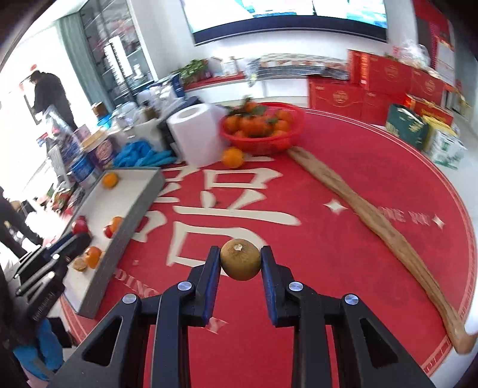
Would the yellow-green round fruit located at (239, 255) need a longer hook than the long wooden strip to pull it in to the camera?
no
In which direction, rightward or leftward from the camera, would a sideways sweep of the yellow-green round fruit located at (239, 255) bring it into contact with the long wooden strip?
rightward
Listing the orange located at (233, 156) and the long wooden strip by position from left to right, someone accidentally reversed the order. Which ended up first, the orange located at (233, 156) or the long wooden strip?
the long wooden strip
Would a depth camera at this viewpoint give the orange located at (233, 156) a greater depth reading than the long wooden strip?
yes
